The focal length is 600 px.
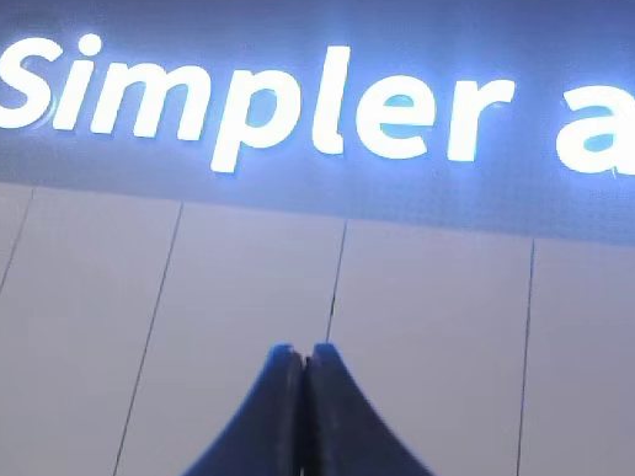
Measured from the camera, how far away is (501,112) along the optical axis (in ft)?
6.612

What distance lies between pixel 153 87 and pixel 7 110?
0.656 m

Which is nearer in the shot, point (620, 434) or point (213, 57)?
point (620, 434)

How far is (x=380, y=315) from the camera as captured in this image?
1270 mm

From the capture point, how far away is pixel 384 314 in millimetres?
1270

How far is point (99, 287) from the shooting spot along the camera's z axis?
55.96 inches

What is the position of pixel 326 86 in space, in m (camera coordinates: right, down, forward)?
(0.033, -0.547, 2.181)

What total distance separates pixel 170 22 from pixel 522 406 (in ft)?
6.734

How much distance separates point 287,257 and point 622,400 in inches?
28.15

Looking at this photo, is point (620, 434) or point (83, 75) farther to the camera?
point (83, 75)

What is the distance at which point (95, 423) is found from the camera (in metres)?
1.313

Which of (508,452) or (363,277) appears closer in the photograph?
(508,452)

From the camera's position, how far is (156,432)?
1.278 meters

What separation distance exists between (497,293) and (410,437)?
33.9 centimetres

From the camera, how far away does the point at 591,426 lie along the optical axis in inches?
44.97

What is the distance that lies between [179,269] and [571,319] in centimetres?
84.8

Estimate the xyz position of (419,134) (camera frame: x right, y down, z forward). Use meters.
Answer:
(0.340, -0.347, 2.033)

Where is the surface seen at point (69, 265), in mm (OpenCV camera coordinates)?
(-599, 65, 1456)

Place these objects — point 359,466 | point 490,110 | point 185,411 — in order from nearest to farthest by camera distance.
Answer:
point 359,466 → point 185,411 → point 490,110

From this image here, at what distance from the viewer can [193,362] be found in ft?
4.309

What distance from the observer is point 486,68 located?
2.089 metres

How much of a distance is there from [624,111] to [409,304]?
3.743 ft

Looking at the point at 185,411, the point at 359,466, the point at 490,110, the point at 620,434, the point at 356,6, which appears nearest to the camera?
the point at 359,466
